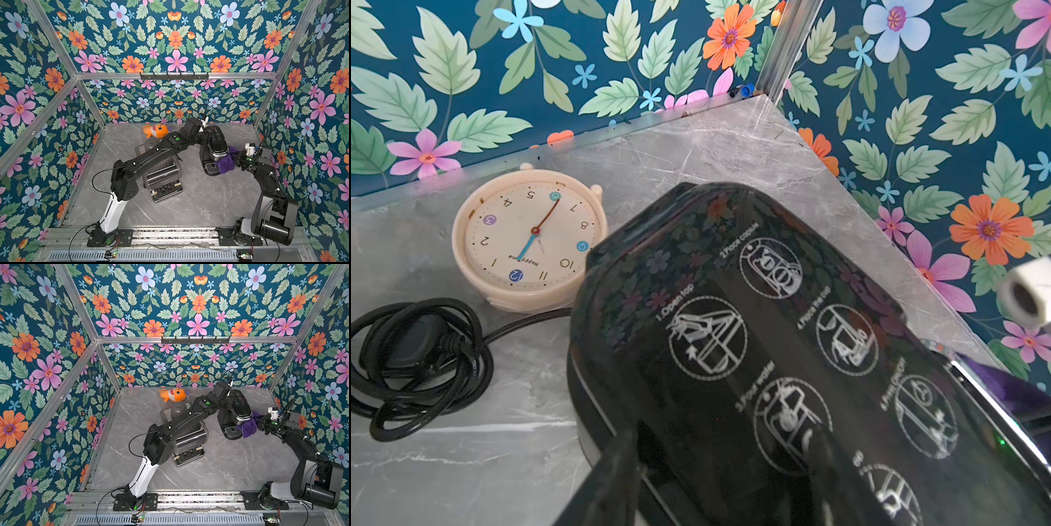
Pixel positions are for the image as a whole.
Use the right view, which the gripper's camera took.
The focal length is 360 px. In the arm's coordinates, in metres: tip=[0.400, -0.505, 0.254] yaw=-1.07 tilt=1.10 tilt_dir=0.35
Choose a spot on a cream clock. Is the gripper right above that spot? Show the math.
Cream clock: pixel (529, 240)
Where the gripper would land: (728, 442)
Gap right in the picture ≈ -0.125 m
Gap up in the picture ≈ 0.168 m
Picture right, in the arm's axes = (cos(yaw), sin(yaw)) = (cos(-1.07), sin(-1.07)) = (0.480, -0.877)
Picture up, in the arm's axes = (-sin(yaw), cos(yaw)) = (0.877, 0.480)
Move = gap right × picture right + gap up × picture up = -0.125 × (0.480, -0.877) + 0.168 × (0.877, 0.480) = (0.087, 0.190) m
New position = tip + move = (0.400, -0.505) + (0.087, 0.190) = (0.487, -0.315) m
Length of the move = √(0.087² + 0.190²) = 0.209 m
Lined up (within 0.02 m)? 0.209 ≥ 0.02, so no
